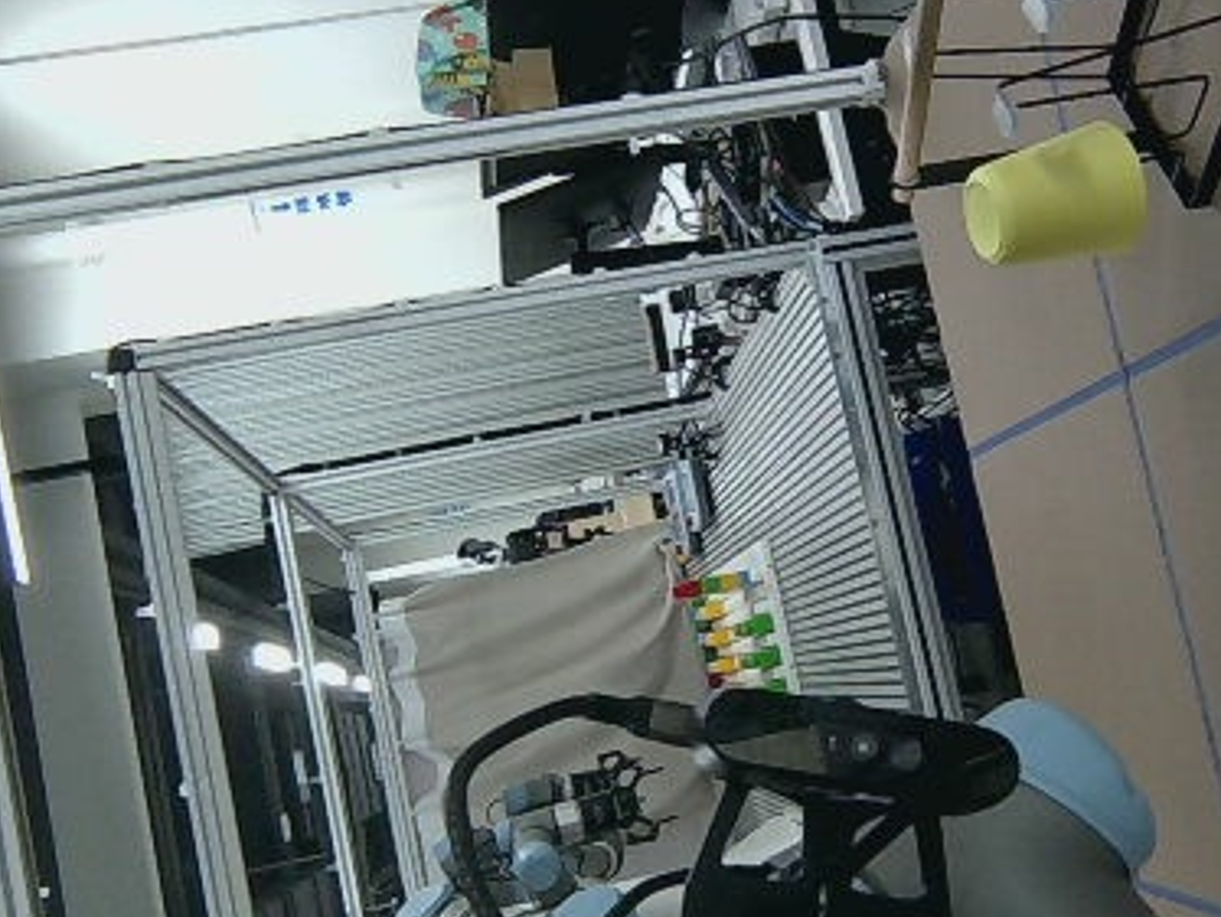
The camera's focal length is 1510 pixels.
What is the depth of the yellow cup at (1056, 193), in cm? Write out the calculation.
Real size ~ 10.1 cm
Endpoints: (964, 205), (1145, 182)
Size in the image = sqrt((1145 - 964)**2 + (205 - 182)**2) = 182 px
Depth = focal length * real size / size in the image = 1510 * 10.1 / 182 = 83.8 cm
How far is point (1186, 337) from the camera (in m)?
0.991
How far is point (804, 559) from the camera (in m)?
2.611
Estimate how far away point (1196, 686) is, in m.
1.088
